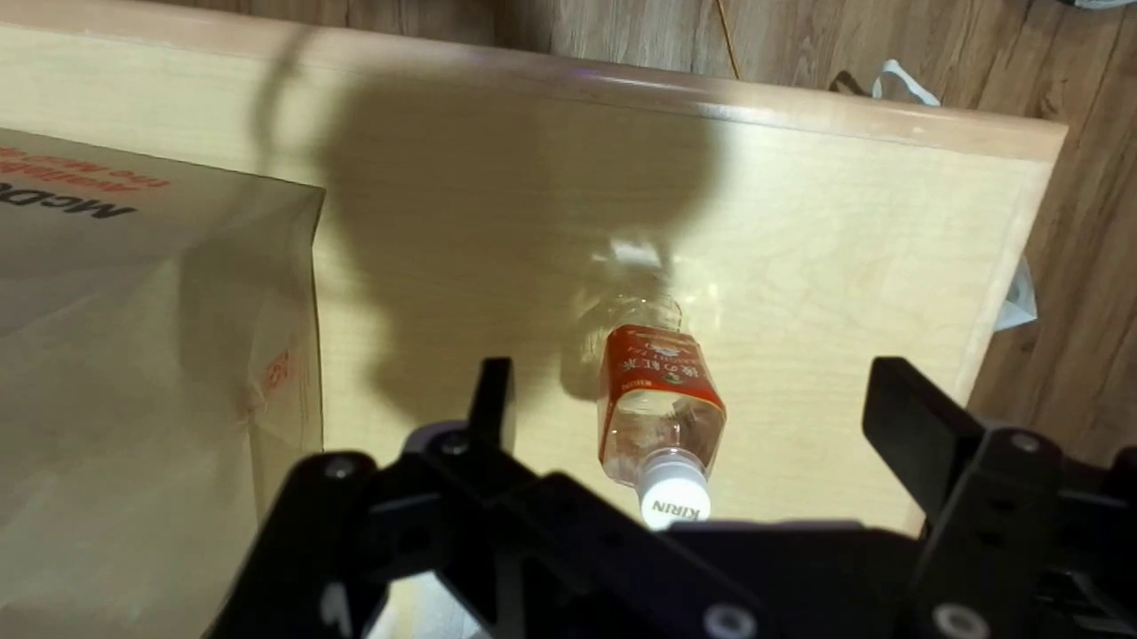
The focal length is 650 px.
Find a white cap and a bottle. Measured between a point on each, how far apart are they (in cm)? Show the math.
White cap: at (675, 495), depth ≈ 28.2 cm
Bottle: at (660, 409), depth ≈ 32.5 cm
Gap in the image plane ≈ 3.2 cm
Depth gap = 32.5 - 28.2 = 4.3 cm
Distance = sqrt(gap in the image plane^2 + depth gap^2) = sqrt(3.2^2 + 4.3^2) = 5.4 cm
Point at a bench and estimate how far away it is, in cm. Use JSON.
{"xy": [844, 267], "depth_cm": 45.9}
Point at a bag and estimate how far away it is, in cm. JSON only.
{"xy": [143, 373], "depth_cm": 28.6}
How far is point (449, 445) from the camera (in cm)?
11.4
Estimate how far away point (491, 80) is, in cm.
42.4
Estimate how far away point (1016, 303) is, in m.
0.923
